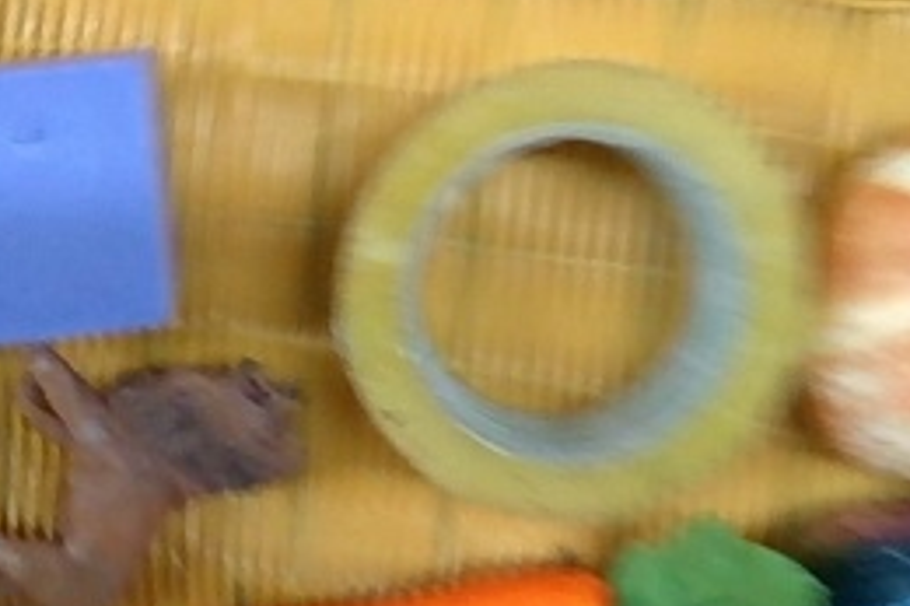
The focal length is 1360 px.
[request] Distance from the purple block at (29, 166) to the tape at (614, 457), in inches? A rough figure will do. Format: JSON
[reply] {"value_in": 6}
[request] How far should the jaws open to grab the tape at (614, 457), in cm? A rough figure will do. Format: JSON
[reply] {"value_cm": 11}
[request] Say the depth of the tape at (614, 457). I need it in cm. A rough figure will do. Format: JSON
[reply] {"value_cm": 34}
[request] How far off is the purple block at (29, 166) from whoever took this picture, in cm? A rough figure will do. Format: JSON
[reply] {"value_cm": 31}
